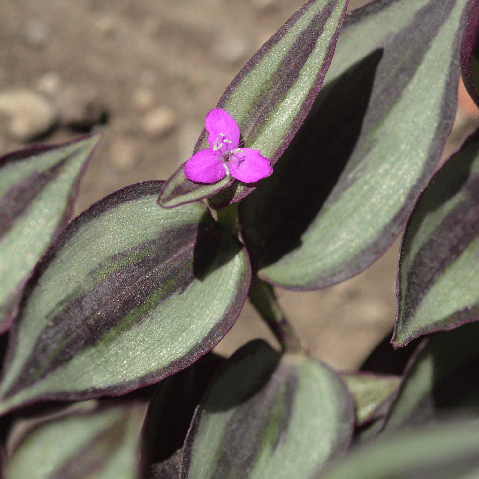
For this image, is the camera closer to the flower petal at 249,165 or not, when compared with the point at 377,130? Yes or no? Yes
The pink flower at 225,154 to the point at 254,124, how far in centimetres? A rough figure will do. Say it as you would aloud. One centimetre
Could you check if the pink flower at 225,154 is closer to the camera than 6 centimetres? Yes or no? No
